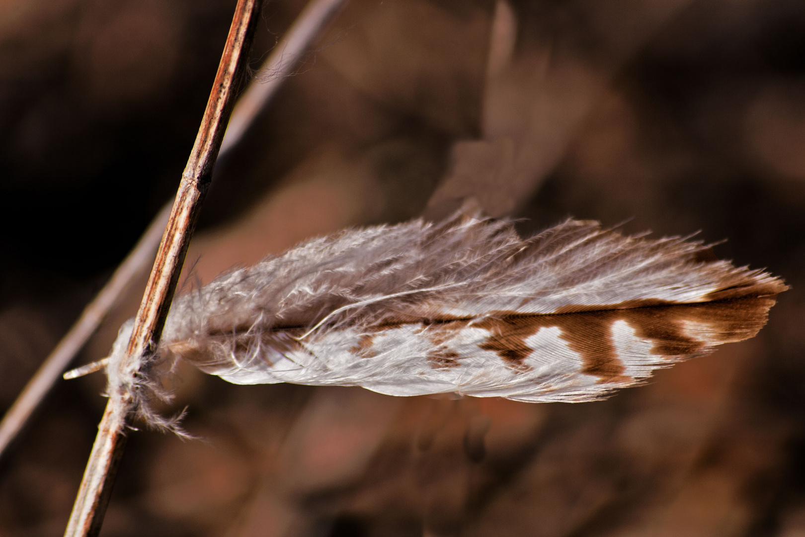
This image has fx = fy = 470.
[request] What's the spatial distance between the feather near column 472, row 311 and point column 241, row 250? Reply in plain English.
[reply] About 3 cm.
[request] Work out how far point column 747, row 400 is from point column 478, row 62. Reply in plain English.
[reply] ~6 cm
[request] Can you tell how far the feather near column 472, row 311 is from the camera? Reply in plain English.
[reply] Estimated at 5 cm.
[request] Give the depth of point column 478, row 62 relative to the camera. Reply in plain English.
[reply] Around 6 cm.
